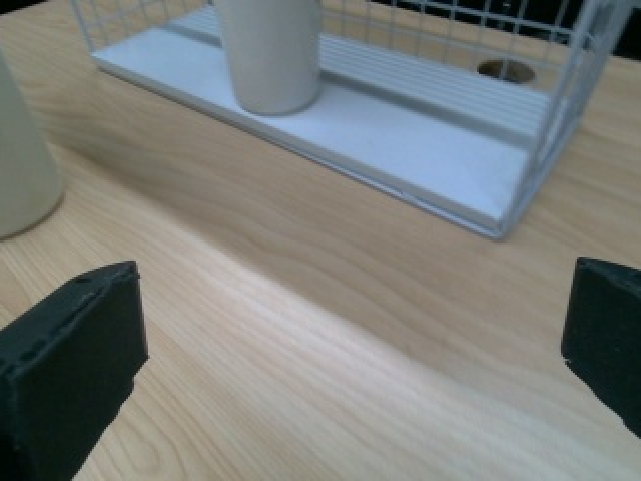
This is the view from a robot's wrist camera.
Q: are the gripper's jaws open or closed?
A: they're open, with a wide gap between them.
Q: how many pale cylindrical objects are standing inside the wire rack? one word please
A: one
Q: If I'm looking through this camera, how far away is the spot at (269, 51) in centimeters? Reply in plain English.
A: In camera coordinates, the spot at (269, 51) has a depth of 27.6 cm.
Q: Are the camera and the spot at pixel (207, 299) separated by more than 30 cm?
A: no
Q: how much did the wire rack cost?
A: i can't tell the rack's price from a photo.
